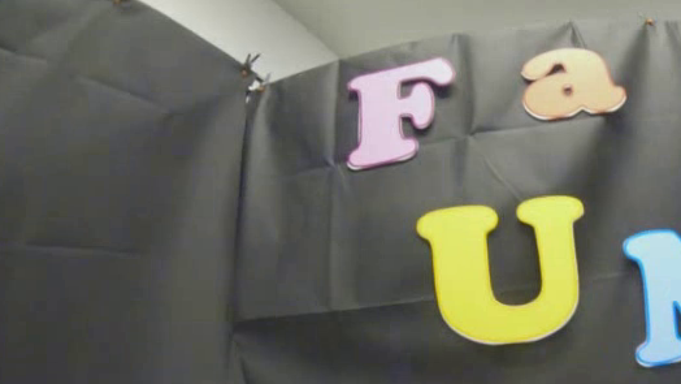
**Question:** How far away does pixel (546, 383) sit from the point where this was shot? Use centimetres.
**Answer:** In camera coordinates, pixel (546, 383) has a depth of 67.3 cm.

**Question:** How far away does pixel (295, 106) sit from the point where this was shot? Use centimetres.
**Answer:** In camera coordinates, pixel (295, 106) has a depth of 130.2 cm.

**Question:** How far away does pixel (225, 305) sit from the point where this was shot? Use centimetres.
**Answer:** In camera coordinates, pixel (225, 305) has a depth of 104.5 cm.

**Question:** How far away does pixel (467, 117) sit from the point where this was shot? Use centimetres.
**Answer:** In camera coordinates, pixel (467, 117) has a depth of 100.9 cm.

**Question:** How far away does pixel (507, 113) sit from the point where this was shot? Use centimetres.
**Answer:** In camera coordinates, pixel (507, 113) has a depth of 95.8 cm.

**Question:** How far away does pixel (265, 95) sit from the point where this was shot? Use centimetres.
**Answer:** In camera coordinates, pixel (265, 95) has a depth of 139.2 cm.

